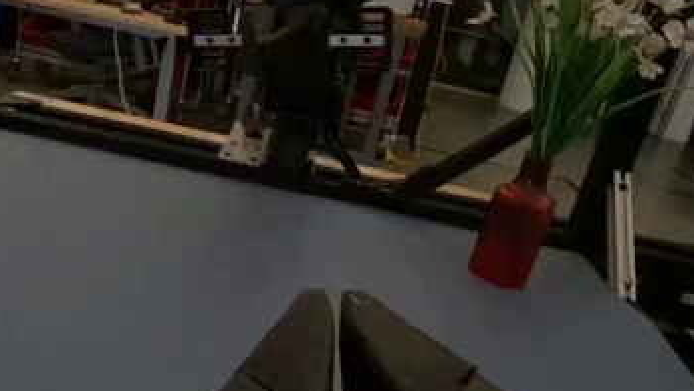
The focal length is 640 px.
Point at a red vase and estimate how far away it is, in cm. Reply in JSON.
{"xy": [512, 231], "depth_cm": 60.6}
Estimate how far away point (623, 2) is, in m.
0.482
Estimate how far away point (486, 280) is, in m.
0.625
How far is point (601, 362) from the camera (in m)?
0.516
